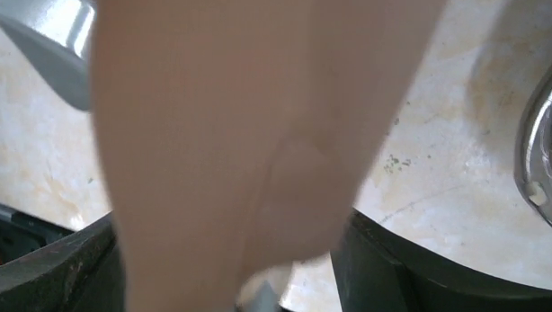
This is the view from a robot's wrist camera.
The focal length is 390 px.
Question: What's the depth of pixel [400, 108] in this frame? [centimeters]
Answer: about 27 centimeters

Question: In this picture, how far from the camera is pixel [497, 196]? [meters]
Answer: about 0.27 meters

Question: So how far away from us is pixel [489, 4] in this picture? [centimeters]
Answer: about 24 centimeters

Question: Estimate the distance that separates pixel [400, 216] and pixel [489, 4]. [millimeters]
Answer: about 147 millimeters

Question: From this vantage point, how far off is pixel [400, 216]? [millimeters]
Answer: about 289 millimeters

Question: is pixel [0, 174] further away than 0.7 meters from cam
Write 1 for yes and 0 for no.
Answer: 0

